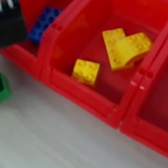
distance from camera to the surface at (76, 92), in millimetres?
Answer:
approximately 300 mm
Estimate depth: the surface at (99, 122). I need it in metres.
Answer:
approximately 0.322 m
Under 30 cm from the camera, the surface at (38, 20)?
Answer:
no
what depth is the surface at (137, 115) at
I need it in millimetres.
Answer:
approximately 270 mm
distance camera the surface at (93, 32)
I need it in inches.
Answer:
approximately 14.5 in
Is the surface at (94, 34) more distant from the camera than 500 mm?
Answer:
no
